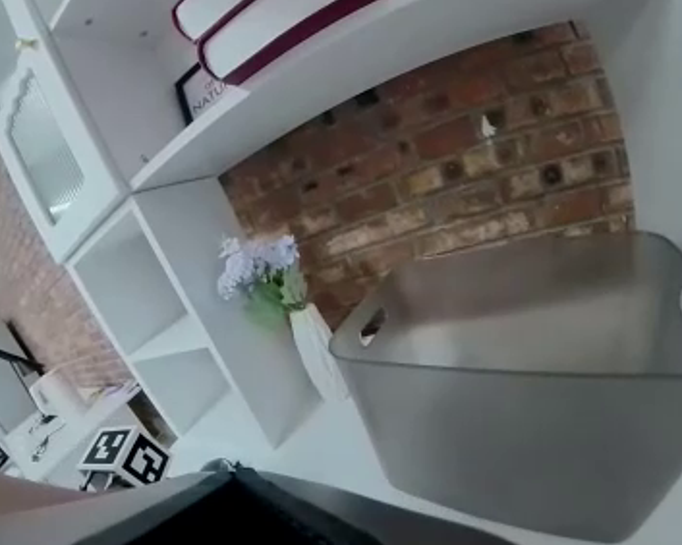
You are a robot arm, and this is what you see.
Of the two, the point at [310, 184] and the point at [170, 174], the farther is the point at [310, 184].
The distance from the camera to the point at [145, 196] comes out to 36.1 cm.
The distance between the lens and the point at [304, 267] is 67.1 cm.
